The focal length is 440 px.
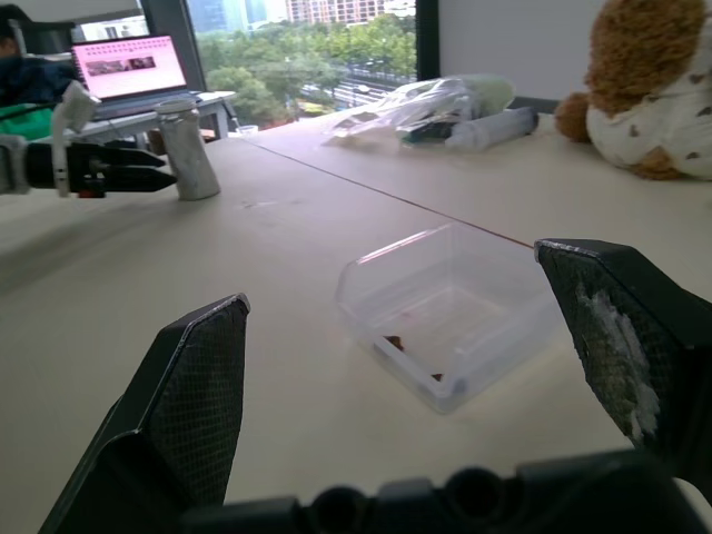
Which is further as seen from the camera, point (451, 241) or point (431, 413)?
point (451, 241)

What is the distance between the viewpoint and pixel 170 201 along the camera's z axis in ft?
1.81

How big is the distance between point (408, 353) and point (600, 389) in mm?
193

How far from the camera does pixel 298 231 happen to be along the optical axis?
0.44 meters

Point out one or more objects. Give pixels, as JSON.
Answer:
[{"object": "laptop", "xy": [117, 67]}]

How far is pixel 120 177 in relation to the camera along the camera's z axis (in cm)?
49.5

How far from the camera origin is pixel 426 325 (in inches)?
11.36

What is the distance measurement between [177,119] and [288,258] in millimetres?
250

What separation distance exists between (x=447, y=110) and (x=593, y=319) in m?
0.64

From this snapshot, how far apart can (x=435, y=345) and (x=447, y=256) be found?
0.269ft

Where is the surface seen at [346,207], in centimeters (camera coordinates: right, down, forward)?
(-0.2, -6.2, 48.5)

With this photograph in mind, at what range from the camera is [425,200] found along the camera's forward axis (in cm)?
47.7

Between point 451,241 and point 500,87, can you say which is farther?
point 500,87

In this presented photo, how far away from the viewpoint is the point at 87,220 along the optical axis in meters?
0.51

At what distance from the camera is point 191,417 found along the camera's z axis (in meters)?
0.07

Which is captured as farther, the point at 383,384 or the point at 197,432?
the point at 383,384

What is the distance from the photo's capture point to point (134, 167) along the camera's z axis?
0.51 m

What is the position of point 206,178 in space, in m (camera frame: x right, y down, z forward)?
(-0.178, -0.107, 0.551)
